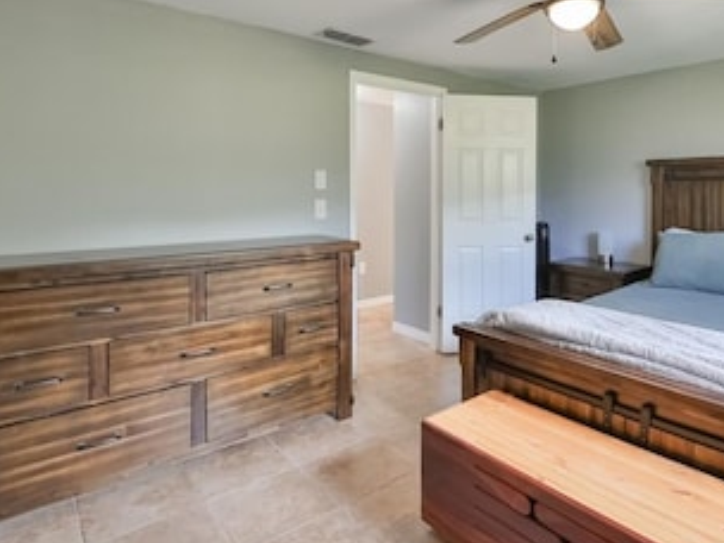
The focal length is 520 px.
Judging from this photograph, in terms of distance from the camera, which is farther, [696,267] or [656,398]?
[696,267]

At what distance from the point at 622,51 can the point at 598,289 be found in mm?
1750

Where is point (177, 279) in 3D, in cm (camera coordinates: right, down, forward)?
(-79, 0, 257)

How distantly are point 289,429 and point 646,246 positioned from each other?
2923 millimetres

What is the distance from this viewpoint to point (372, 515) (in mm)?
2265

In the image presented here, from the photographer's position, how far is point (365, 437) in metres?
2.92

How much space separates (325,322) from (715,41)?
9.71 feet

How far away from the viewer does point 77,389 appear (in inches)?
96.1

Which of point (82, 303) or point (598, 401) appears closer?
point (598, 401)

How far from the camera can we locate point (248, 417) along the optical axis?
285 cm

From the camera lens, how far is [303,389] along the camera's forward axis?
9.85ft

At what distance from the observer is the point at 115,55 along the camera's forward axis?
2729 mm

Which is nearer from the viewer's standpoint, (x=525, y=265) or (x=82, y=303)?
(x=82, y=303)

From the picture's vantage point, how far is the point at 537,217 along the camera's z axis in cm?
447

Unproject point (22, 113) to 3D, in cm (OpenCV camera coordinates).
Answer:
(-148, -75, 258)

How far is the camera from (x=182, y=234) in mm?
3067

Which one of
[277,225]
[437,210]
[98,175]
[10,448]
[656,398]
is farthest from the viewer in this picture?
[437,210]

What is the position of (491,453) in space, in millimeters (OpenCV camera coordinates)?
(456, 588, 1772)

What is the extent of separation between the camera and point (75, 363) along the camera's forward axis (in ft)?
7.94

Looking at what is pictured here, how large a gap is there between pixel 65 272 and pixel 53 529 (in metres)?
0.98

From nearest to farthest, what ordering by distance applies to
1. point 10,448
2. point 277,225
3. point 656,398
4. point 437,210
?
1. point 656,398
2. point 10,448
3. point 277,225
4. point 437,210

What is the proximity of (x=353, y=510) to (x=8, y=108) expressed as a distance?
90.7 inches

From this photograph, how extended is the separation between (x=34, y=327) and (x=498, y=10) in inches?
99.6
